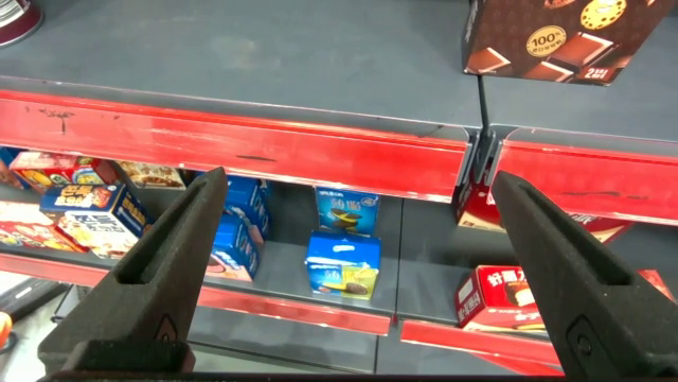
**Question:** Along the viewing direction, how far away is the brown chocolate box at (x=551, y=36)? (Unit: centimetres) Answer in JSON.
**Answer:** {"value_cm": 20.4}

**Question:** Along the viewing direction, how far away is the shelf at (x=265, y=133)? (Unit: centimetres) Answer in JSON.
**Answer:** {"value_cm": 22.1}

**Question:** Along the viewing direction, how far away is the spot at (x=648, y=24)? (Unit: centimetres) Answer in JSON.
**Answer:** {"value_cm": 19.1}

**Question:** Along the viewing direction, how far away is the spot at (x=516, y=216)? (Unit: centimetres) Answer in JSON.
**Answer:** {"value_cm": 10.7}

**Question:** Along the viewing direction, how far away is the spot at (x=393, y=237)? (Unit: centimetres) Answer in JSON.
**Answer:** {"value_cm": 62.9}

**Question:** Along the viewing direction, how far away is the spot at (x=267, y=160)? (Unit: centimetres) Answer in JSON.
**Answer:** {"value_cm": 23.6}

